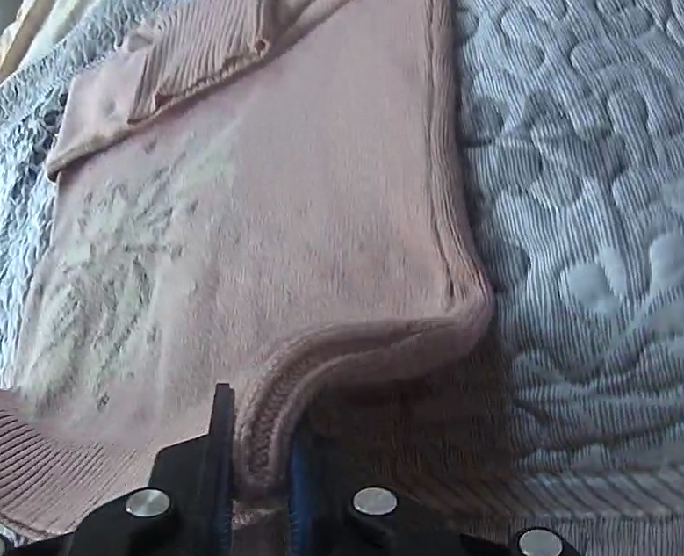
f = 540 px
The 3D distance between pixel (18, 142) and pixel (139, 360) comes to 547 millimeters.
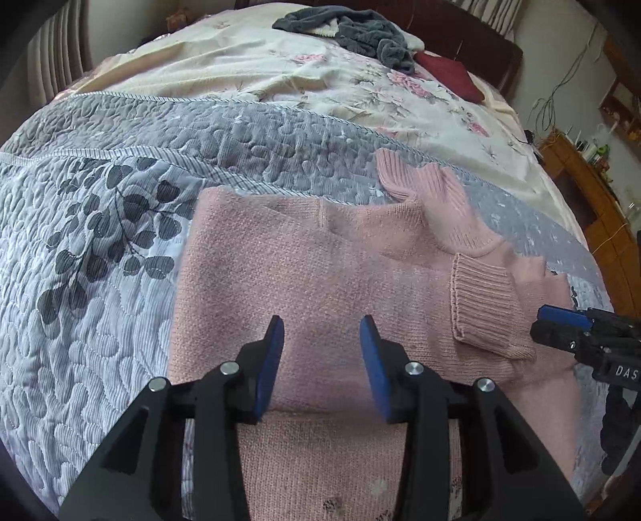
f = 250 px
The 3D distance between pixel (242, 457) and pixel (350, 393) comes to 73 millimeters.
